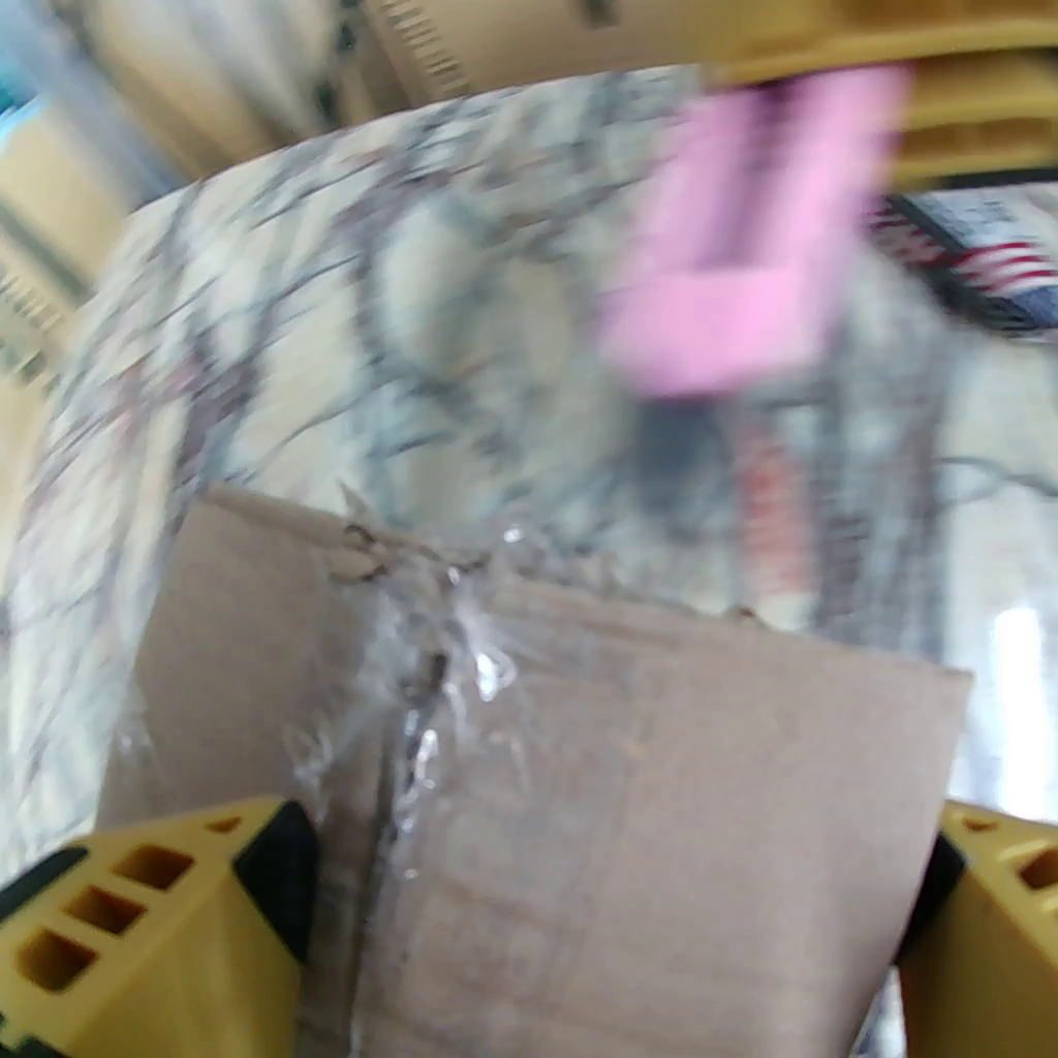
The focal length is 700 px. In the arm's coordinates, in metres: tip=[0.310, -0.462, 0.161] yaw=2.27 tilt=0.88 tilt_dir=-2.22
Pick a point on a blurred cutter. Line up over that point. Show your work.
Blurred cutter: pixel (734, 269)
Going straight down, the gripper lands at: (564, 826)
Error right in the picture: about 0.031 m
Error up in the picture: about 0.066 m
Picture right, in the arm's axes = (cos(yaw), sin(yaw)) = (cos(2.27), sin(2.27)) = (-0.644, 0.765)
Picture up, in the arm's axes = (-sin(yaw), cos(yaw)) = (-0.765, -0.644)
Move = error right * picture right + error up * picture up = 0.031 * (-0.644, 0.765) + 0.066 * (-0.765, -0.644) = (-0.070, -0.019) m
Target = tip + move = (0.310, -0.462) + (-0.070, -0.019) = (0.240, -0.481) m
Distance to move = sqrt((-0.070)^2 + (-0.019)^2) = 0.073 m
Lined up already (within 0.02 m)? 0.073 >= 0.02, so no
